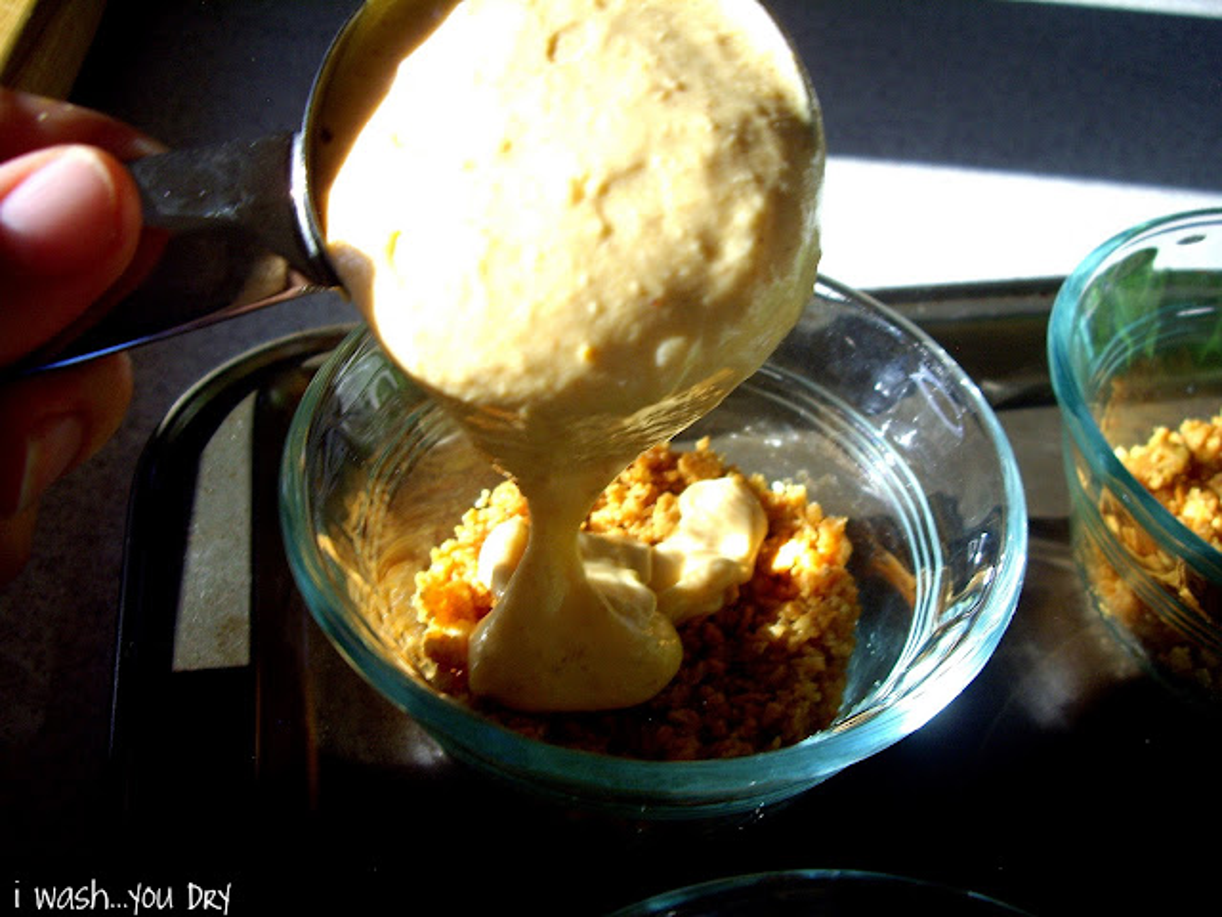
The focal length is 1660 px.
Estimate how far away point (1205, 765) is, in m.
0.279
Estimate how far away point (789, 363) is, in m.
0.304
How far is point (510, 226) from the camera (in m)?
0.202
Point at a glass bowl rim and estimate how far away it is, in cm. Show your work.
Location: (640, 770)
Opposite edges: (314, 616), (1001, 633)
Apparent span = sqrt((1001 - 314)^2 + (633 - 616)^2) = 687 px
True span: about 9.7 cm
Distance from the camera = focal length * true span / apparent span = 1660 * 9.7 / 687 = 23.4 cm
